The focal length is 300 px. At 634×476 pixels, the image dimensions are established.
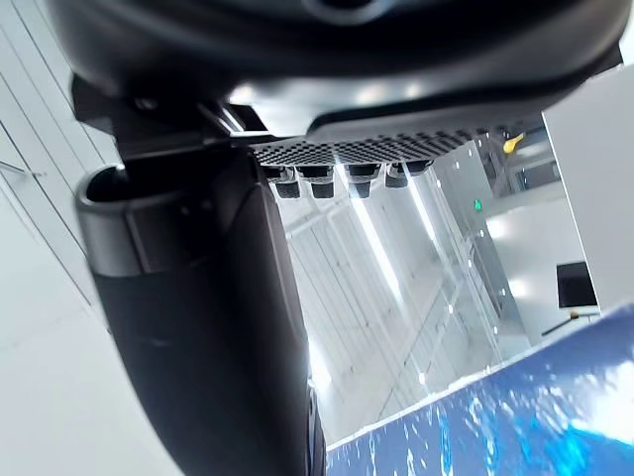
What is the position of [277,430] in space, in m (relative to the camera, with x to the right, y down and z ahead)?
(-0.010, 0.042, 0.066)

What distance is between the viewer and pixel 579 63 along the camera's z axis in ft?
0.16

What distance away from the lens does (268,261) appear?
0.06 meters

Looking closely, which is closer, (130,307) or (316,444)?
(130,307)

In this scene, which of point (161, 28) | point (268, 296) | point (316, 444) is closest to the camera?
point (161, 28)

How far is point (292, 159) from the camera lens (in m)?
0.09

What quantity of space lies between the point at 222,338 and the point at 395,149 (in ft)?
0.21

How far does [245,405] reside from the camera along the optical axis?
2.34 inches

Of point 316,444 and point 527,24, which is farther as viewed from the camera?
point 316,444

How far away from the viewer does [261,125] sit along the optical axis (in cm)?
6.2

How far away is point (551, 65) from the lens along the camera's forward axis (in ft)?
0.15

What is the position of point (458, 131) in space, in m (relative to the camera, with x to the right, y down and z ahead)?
(0.029, -0.024, 0.065)

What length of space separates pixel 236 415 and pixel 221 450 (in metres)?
0.01

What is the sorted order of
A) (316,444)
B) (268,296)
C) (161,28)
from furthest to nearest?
(316,444), (268,296), (161,28)

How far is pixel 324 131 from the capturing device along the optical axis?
64 millimetres

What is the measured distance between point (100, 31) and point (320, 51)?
0.03m

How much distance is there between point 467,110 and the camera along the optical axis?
55 millimetres

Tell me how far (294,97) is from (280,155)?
0.090ft

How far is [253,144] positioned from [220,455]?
67 millimetres

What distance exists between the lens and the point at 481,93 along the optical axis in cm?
5.0

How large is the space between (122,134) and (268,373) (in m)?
0.05

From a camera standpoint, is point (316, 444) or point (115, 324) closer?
point (115, 324)

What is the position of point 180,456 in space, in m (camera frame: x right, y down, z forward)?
(-0.029, 0.044, 0.060)
